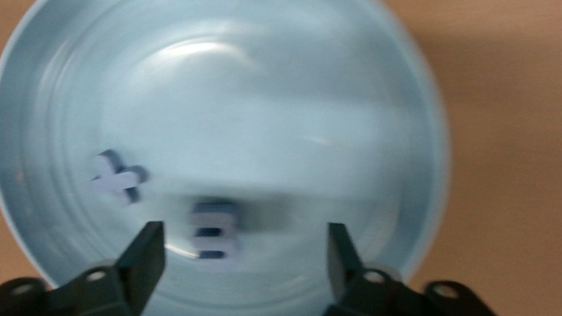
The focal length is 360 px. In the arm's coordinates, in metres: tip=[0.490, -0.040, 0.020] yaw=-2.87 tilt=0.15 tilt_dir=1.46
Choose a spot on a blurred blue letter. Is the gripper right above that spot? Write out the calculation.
Blurred blue letter: at (216, 229)
Where the gripper would land: (250, 224)
Offset right in the picture ~ -0.017 m
Offset up in the picture ~ -0.001 m
Picture right, in the arm's axes = (cos(yaw), sin(yaw)) = (cos(-2.87), sin(-2.87)) = (-0.963, -0.268)
Picture up, in the arm's axes = (-sin(yaw), cos(yaw)) = (0.268, -0.963)
Move = offset right * picture right + offset up * picture up = -0.017 * (-0.963, -0.268) + (-0.001) * (0.268, -0.963) = (0.016, 0.006) m
New position = tip + move = (0.490, -0.040) + (0.016, 0.006) = (0.506, -0.034) m
Length of the move = sqrt(0.016**2 + 0.006**2) = 0.017 m
Lined up (within 0.02 m)? 0.017 < 0.02, so yes
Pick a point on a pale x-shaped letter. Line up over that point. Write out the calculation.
Pale x-shaped letter: at (116, 181)
Where the gripper would land: (250, 224)
Offset right in the picture ~ -0.064 m
Offset up in the picture ~ 0.027 m
Picture right, in the arm's axes = (cos(yaw), sin(yaw)) = (cos(-2.87), sin(-2.87)) = (-0.963, -0.268)
Picture up, in the arm's axes = (-sin(yaw), cos(yaw)) = (0.268, -0.963)
Move = offset right * picture right + offset up * picture up = -0.064 * (-0.963, -0.268) + 0.027 * (0.268, -0.963) = (0.069, -0.009) m
New position = tip + move = (0.490, -0.040) + (0.069, -0.009) = (0.559, -0.049) m
Length of the move = sqrt(0.069**2 + (-0.009)**2) = 0.070 m
Lined up already (within 0.02 m)? 0.070 >= 0.02, so no
